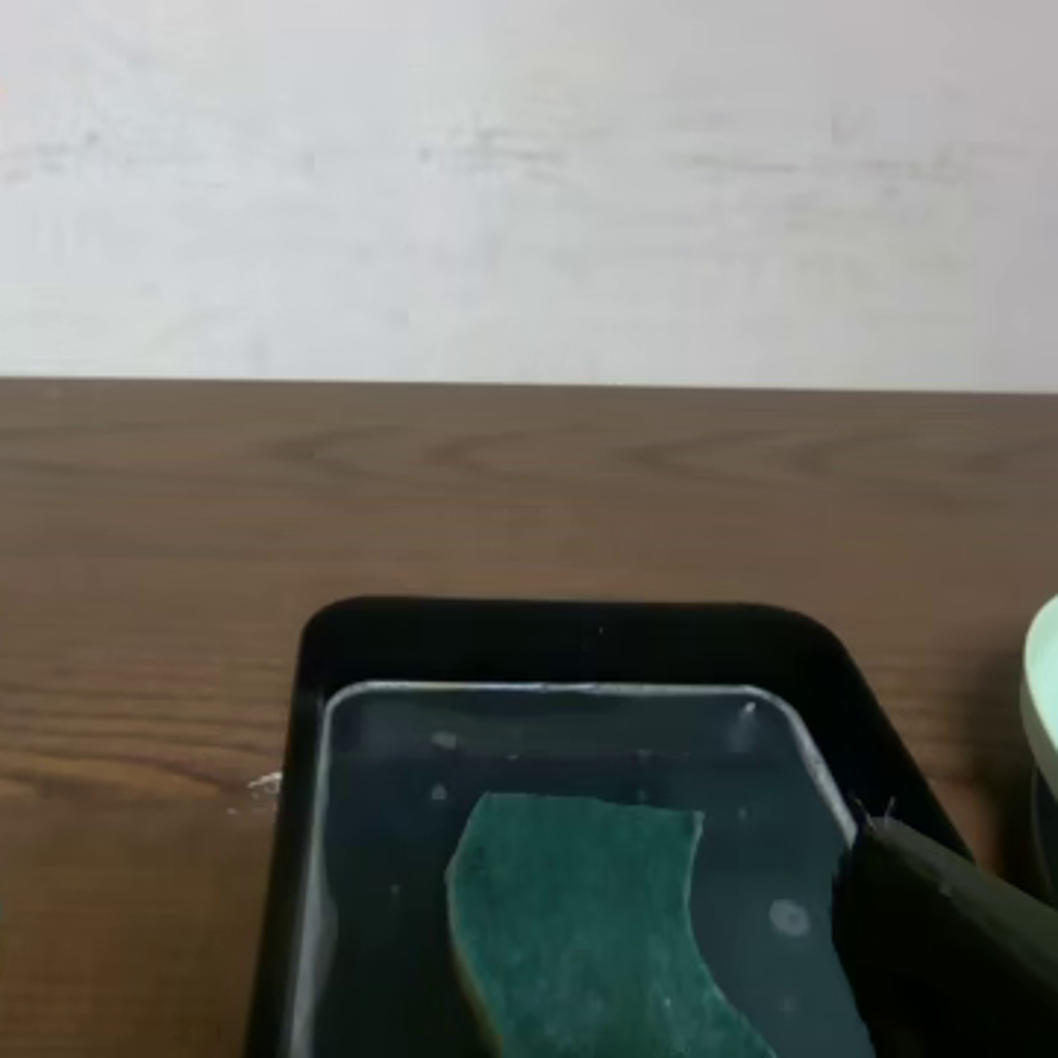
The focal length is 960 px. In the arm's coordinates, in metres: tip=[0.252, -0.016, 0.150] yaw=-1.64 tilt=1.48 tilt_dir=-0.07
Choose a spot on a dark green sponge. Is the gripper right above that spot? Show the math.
Dark green sponge: at (589, 983)
Spot straight below the gripper: below the picture
Gap right in the picture ~ 0.048 m
Gap up in the picture ~ 0.075 m
Picture right, in the arm's axes = (cos(yaw), sin(yaw)) = (cos(-1.64), sin(-1.64)) = (-0.069, -0.998)
Picture up, in the arm's axes = (-sin(yaw), cos(yaw)) = (0.998, -0.069)
Move = gap right * picture right + gap up * picture up = 0.048 * (-0.069, -0.998) + 0.075 * (0.998, -0.069) = (0.072, -0.053) m
New position = tip + move = (0.252, -0.016) + (0.072, -0.053) = (0.324, -0.069) m
Distance to move = sqrt(0.072**2 + (-0.053)**2) = 0.089 m
Lined up (within 0.02 m)? 0.089 >= 0.02, so no
